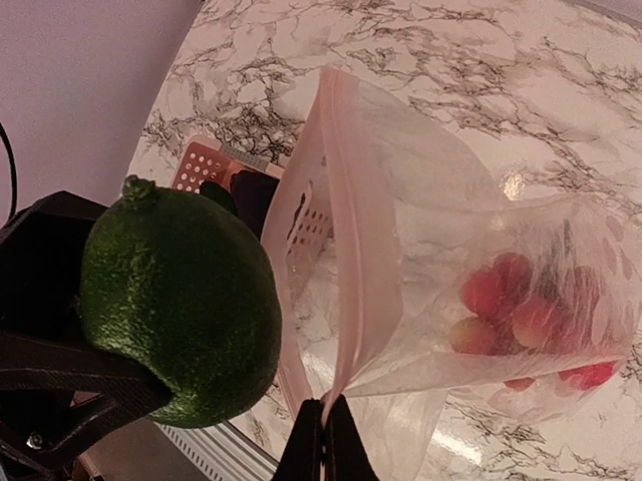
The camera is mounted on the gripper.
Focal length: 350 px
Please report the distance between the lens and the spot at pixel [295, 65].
about 45.4 cm
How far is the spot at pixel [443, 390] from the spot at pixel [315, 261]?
about 19.9 cm
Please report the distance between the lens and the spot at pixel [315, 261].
about 38.8 cm
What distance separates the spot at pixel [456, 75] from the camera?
about 34.4 cm
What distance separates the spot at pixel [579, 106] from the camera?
about 27.5 cm
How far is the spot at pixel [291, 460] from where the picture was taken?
about 6.2 cm
